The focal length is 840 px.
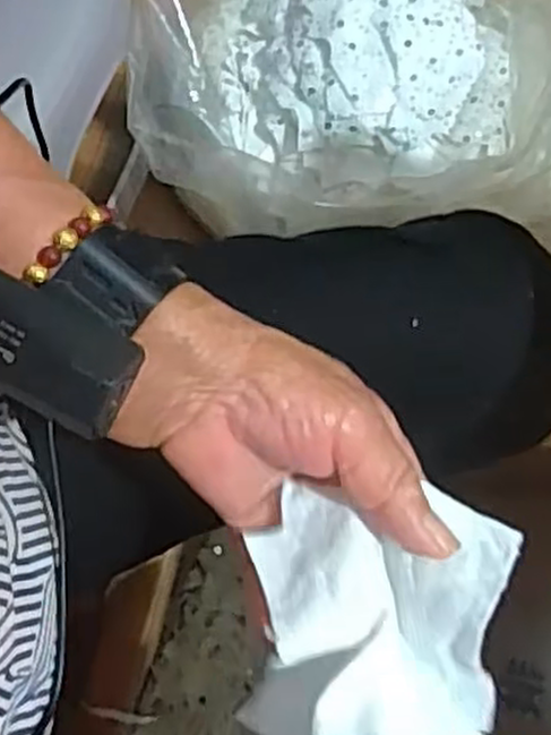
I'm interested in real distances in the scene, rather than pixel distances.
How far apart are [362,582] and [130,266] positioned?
139 mm

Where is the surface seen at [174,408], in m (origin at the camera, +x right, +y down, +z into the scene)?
(-0.037, 0.013, 0.303)

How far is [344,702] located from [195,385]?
120 millimetres

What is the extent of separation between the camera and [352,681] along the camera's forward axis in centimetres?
32.1

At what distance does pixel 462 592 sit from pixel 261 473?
8.0 centimetres

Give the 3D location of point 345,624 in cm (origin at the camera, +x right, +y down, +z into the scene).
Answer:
(2.3, 8.8, 32.0)

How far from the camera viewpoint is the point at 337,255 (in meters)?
0.401

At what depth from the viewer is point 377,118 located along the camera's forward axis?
2.026ft

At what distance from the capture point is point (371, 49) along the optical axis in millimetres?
605

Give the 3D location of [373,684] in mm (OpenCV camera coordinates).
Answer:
(32, 108, 323)

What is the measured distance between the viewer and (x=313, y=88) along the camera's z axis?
0.621m

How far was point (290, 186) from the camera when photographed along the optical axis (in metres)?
0.649

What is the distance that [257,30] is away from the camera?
68.1 cm

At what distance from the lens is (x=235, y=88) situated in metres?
0.678

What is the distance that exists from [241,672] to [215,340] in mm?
446

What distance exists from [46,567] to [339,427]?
14.2cm

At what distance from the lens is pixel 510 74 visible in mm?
628
